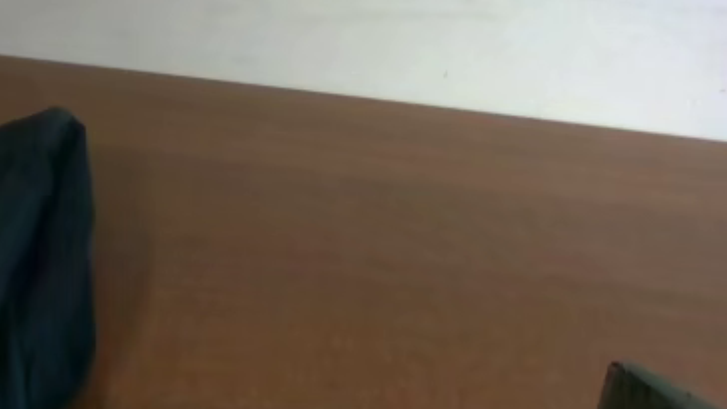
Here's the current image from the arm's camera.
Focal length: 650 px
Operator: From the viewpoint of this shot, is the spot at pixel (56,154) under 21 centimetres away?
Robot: No.
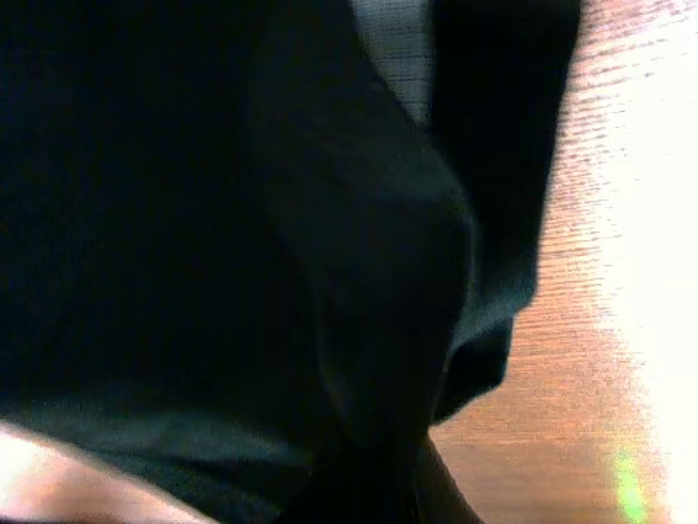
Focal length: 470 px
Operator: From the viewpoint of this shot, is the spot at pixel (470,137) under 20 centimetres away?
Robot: Yes.
